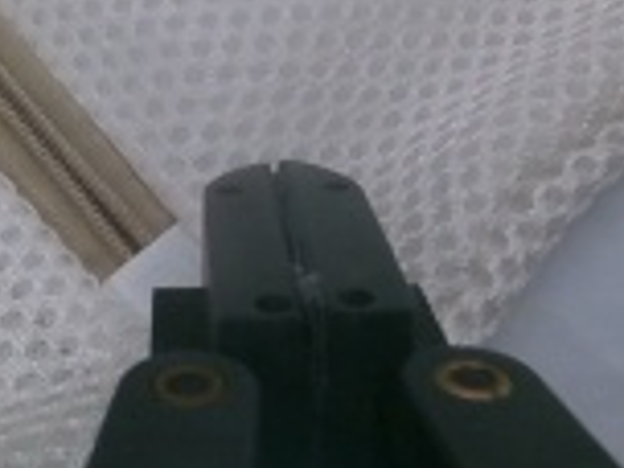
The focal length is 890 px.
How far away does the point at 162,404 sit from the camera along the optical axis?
68 millimetres

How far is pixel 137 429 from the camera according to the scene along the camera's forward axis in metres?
0.065

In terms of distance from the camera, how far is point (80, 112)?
0.425 ft

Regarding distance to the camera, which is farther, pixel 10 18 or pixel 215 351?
pixel 10 18

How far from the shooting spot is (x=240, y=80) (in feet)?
0.441

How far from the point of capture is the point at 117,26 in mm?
139

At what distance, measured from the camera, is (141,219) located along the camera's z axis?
118mm

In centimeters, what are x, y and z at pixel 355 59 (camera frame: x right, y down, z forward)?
(0.6, -2.7, 14.0)

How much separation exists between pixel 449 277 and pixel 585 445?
4.2 cm

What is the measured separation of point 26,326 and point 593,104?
8.0 centimetres

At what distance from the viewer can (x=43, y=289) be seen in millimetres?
107

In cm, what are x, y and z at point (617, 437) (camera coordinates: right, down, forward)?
(4.0, 2.7, 12.7)

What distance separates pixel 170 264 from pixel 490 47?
0.065m

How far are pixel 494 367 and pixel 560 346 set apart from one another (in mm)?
44

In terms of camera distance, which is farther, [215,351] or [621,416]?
[621,416]

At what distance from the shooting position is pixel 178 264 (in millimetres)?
109

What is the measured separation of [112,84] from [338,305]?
0.068 metres

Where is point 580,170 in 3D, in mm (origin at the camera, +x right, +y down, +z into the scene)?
(34, -8, 119)

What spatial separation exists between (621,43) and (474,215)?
3.9cm

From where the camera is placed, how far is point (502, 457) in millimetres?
64
